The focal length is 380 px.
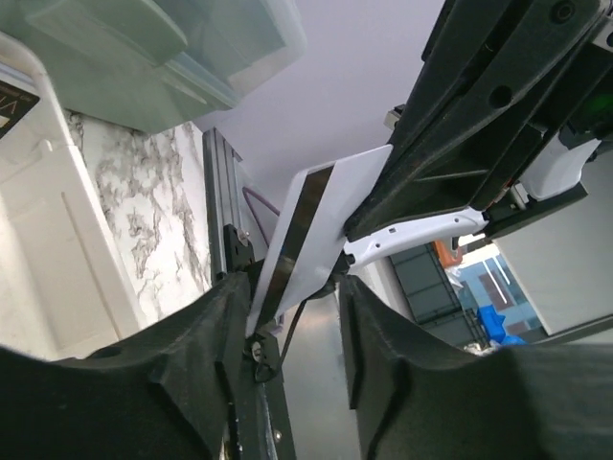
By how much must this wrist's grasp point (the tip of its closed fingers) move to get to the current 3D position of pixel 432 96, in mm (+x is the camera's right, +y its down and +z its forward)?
(58, -76, 7)

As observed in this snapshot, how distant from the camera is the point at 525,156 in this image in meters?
0.173

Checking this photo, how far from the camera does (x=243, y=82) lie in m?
0.412

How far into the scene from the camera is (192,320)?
0.307 ft

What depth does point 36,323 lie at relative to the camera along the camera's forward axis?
22.2cm

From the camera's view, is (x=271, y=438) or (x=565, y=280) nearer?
(x=271, y=438)

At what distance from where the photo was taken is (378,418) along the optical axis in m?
0.070

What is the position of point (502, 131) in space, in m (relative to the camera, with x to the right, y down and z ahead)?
(0.088, -0.047, 0.170)

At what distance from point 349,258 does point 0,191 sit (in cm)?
32.7

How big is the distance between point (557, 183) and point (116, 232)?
1.505ft

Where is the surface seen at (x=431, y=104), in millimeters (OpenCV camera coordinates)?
(51, -54, 155)

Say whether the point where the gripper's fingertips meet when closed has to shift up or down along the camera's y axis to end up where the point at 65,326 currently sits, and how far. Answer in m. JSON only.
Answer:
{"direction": "down", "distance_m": 0.037}

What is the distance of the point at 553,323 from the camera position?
2.481 meters

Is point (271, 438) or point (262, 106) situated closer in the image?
point (271, 438)

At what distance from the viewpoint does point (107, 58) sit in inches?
10.12

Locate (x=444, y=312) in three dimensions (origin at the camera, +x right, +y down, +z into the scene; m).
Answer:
(0.591, 0.342, 1.638)

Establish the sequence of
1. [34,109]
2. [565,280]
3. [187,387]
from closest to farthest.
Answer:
[187,387]
[34,109]
[565,280]

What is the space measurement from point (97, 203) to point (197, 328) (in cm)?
17.4

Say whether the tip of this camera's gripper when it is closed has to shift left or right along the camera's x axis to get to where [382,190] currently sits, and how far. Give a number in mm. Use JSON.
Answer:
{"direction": "right", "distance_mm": 37}

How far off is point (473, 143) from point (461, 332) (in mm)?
1605

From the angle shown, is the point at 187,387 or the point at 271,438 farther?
the point at 271,438

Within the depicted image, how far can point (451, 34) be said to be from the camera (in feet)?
0.503

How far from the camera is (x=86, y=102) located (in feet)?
1.045

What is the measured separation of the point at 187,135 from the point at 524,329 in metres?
2.685

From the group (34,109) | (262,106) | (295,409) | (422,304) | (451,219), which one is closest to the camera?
(34,109)

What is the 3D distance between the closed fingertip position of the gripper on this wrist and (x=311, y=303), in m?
0.674

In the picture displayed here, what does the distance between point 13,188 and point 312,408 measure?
0.499m
